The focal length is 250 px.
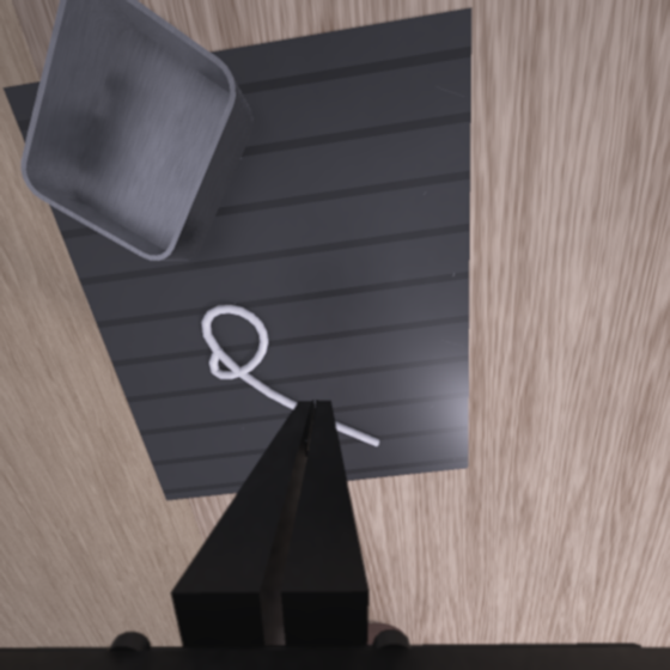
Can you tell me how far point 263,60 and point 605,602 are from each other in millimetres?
691

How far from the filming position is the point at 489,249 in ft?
0.702

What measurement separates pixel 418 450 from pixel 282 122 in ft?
1.031

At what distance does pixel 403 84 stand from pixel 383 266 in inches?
4.96

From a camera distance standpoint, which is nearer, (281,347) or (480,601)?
(281,347)

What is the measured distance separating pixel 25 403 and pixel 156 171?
144.7 cm

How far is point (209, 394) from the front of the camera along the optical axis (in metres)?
0.248

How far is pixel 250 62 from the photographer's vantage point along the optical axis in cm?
17.9

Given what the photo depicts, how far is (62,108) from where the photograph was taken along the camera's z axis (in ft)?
0.545

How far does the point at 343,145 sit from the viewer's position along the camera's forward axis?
7.57 inches

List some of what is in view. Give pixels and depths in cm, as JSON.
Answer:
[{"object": "tray", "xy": [134, 128], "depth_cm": 18.7}]

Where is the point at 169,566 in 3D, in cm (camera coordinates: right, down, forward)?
(-82.9, 115.8, 127.4)

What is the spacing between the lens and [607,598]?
33.0cm

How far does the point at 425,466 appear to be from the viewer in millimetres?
271

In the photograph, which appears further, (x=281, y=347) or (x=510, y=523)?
(x=510, y=523)

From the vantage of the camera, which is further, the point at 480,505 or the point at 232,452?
the point at 480,505

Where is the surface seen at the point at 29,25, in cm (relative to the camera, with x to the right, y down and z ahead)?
(-21.0, -21.2, 17.5)

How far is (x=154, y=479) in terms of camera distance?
1129mm
